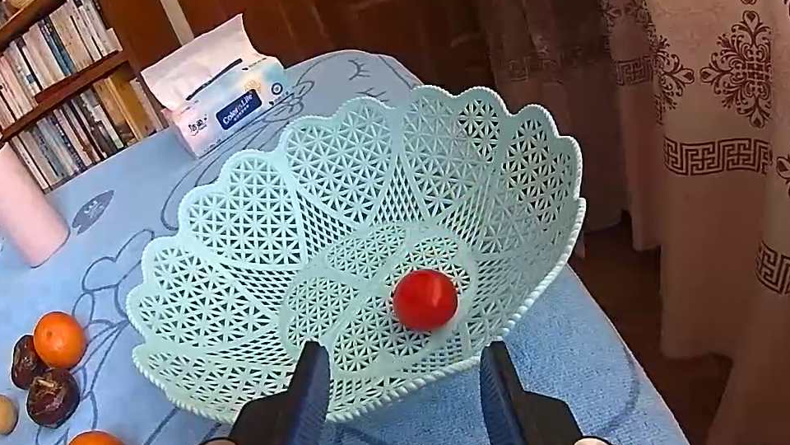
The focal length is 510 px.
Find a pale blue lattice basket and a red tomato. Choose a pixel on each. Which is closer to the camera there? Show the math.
Pale blue lattice basket: pixel (289, 250), depth ≈ 28.8 cm
Red tomato: pixel (426, 294), depth ≈ 20.7 cm
Depths: 20.7 < 28.8
Closer to the camera: red tomato
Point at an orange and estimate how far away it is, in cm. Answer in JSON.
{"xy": [60, 339], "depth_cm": 27.4}
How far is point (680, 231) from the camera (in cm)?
65.2
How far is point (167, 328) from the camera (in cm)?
21.4
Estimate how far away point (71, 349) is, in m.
0.278
